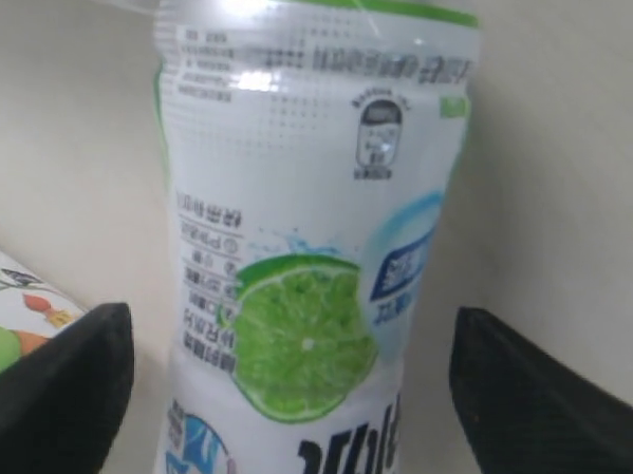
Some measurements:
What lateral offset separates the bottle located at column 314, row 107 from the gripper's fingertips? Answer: Right 0.002 m.
